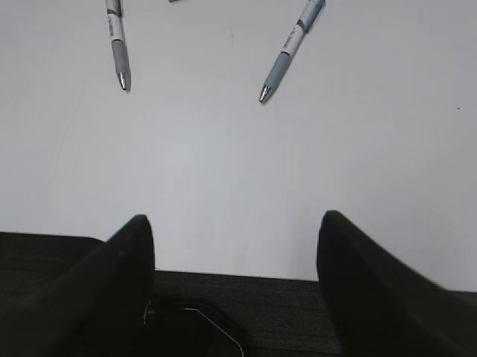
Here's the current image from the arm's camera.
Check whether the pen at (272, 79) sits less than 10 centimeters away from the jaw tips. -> no
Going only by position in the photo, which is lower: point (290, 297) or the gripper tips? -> point (290, 297)
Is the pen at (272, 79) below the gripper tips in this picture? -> no
